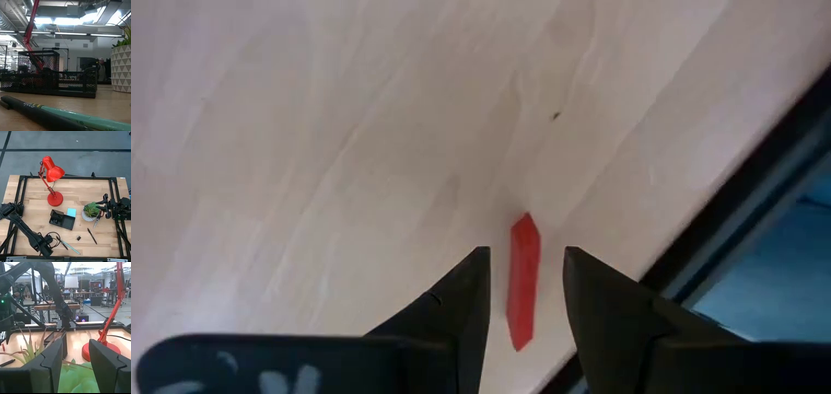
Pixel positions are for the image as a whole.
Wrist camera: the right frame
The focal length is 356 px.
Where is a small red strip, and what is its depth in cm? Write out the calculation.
Position in the image: (522, 278)
Endpoints: (508, 280), (537, 282)
Span in the image = sqrt((537 - 508)**2 + (282 - 280)**2) = 29 px
Physical span ~ 1.1 cm
Depth = focal length * physical span / span in the image = 356 * 1.1 / 29 = 13.5 cm
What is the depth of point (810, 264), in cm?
16.0
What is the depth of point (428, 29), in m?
0.112
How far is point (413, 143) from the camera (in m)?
0.123
